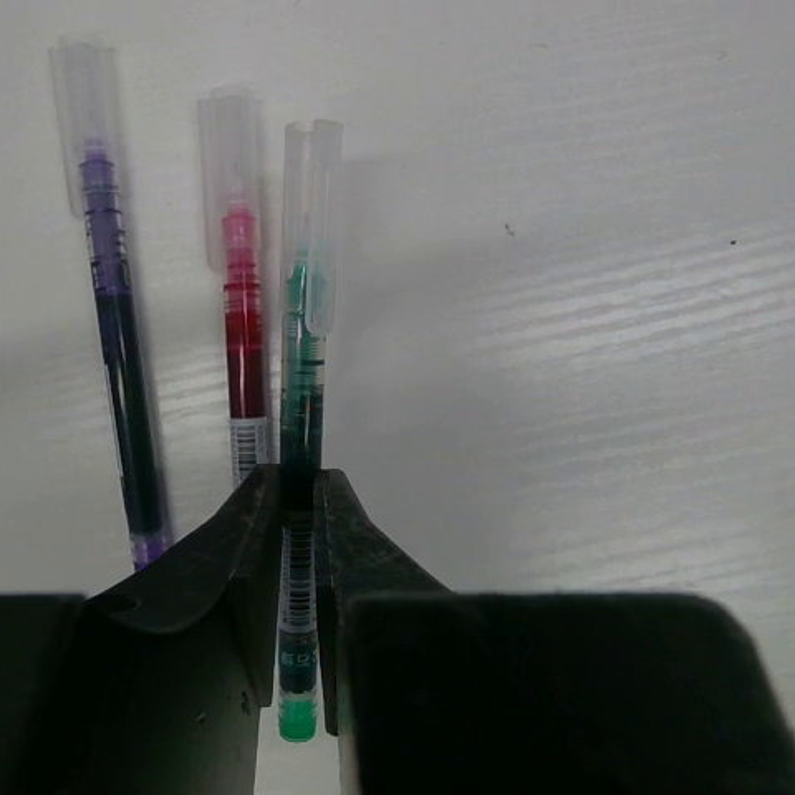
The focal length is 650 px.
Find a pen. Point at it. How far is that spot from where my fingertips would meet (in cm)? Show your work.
Where the fingertips would meet: at (298, 477), depth ≈ 14.9 cm
Pen: at (310, 166), depth ≈ 16.0 cm
Ahead = object depth − fingertip depth = 16.0 − 14.9 = 1.1 cm
Right of the fingertips ≈ 0.2 cm
Down from the fingertips ≈ -7.6 cm
Total distance = √(ahead² + right² + down²) = √(1.1² + 0.2² + (-7.6)²) = 7.7 cm
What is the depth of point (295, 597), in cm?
14.6
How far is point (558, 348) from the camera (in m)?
0.165
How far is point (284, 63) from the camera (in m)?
0.163
